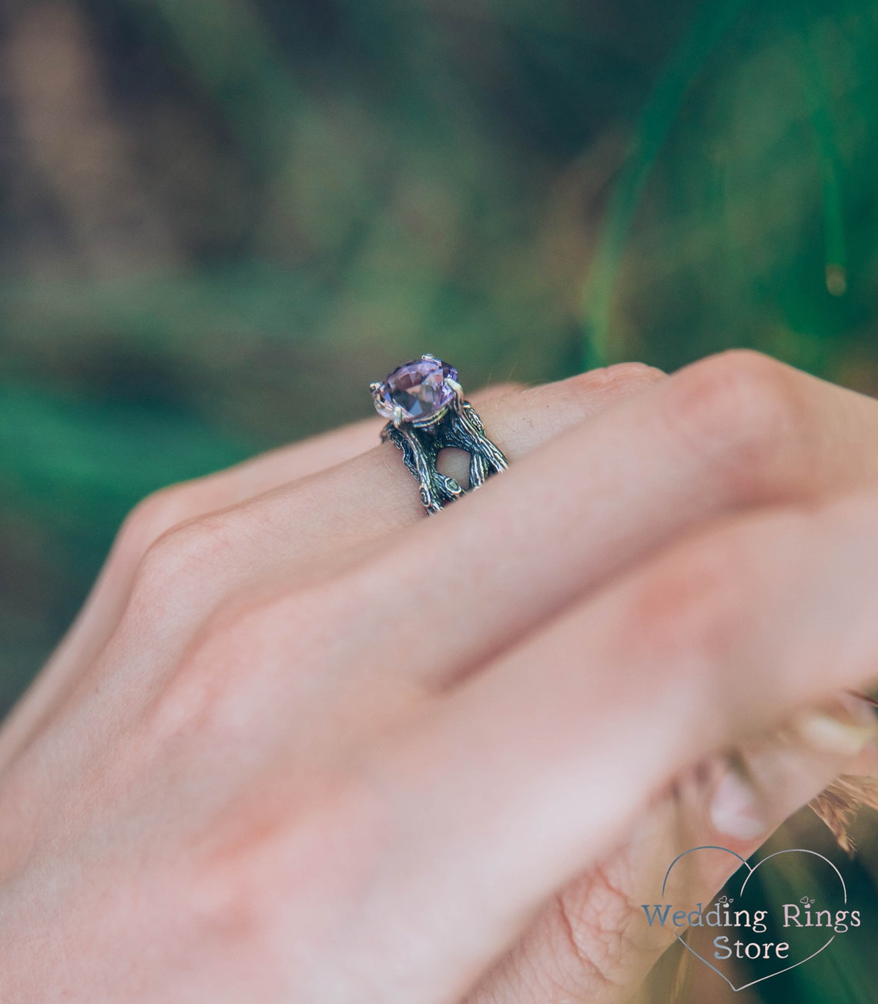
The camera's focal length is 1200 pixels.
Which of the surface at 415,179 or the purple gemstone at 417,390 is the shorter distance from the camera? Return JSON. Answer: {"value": "purple gemstone at 417,390"}
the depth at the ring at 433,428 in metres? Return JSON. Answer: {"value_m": 0.130}
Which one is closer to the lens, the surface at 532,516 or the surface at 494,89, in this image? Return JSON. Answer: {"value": "surface at 532,516"}
